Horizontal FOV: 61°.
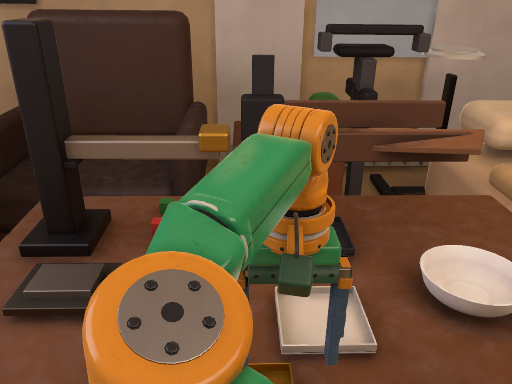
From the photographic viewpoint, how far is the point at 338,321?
0.420 metres

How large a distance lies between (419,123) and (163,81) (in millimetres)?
1687

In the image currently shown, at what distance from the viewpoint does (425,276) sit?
28.86 inches

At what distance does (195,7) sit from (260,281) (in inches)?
118.51

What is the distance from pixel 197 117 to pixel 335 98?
0.687m

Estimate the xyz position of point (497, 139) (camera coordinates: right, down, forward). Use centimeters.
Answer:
(101.2, -22.0, 181.4)

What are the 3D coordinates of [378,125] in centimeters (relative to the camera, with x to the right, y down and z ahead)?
(27.7, -15.1, 98.1)

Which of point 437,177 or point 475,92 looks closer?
point 437,177

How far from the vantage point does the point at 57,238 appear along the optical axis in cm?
87.7

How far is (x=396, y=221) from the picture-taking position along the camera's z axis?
1021 mm

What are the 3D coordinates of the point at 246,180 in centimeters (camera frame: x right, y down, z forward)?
(-0.6, -0.7, 26.6)

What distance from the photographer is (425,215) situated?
3.445ft

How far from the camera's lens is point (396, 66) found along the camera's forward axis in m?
3.243

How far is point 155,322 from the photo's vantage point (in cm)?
17.7

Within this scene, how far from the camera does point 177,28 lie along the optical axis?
2.247 metres

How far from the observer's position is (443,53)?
2405 mm

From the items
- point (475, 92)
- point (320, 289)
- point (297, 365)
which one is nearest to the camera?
point (297, 365)

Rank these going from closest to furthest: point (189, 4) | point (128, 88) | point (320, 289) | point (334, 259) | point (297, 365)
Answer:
point (334, 259)
point (297, 365)
point (320, 289)
point (128, 88)
point (189, 4)

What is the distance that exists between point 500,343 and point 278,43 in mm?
2757

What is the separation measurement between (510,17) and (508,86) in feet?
1.626

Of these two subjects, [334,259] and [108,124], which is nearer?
[334,259]

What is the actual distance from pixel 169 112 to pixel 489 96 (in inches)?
96.14

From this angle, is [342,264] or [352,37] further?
[352,37]
